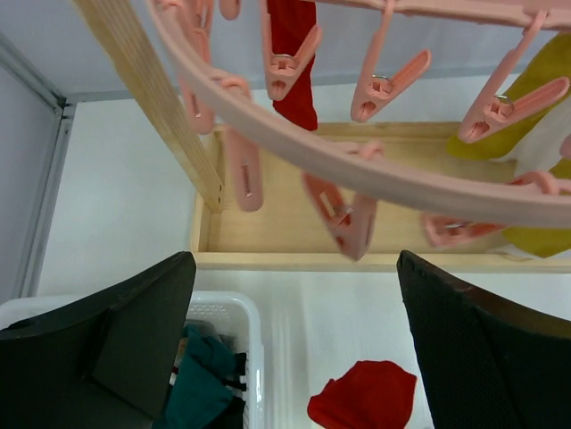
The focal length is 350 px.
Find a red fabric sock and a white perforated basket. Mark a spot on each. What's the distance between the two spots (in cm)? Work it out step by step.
Red fabric sock: pixel (371, 397), depth ≈ 30.2 cm
White perforated basket: pixel (233, 313), depth ≈ 45.5 cm
Gap in the image plane ≈ 14.9 cm
Depth gap = 45.5 − 30.2 = 15.3 cm
Distance = √(gap in the image plane² + depth gap²) = √(14.9² + 15.3²) = 21.4 cm
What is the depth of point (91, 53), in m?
0.61
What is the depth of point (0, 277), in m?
0.57
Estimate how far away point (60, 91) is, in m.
0.69
